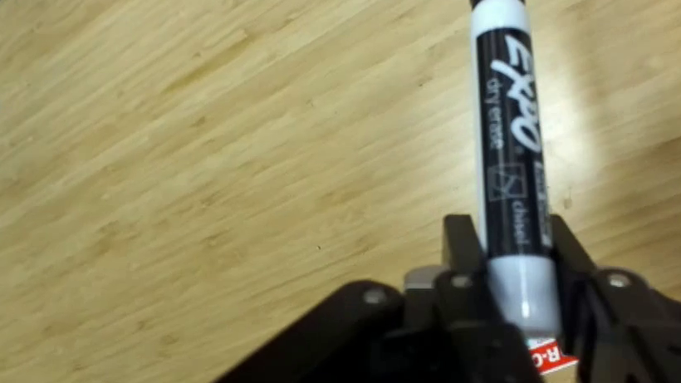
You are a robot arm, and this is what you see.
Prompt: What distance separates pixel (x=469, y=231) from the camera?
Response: Roughly 153 millimetres

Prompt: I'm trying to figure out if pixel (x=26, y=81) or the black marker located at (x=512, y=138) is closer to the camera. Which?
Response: The black marker located at (x=512, y=138)

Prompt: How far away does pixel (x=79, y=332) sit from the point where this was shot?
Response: Roughly 453 millimetres

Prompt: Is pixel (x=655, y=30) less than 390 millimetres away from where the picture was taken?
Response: Yes

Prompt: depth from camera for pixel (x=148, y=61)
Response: Roughly 402 millimetres

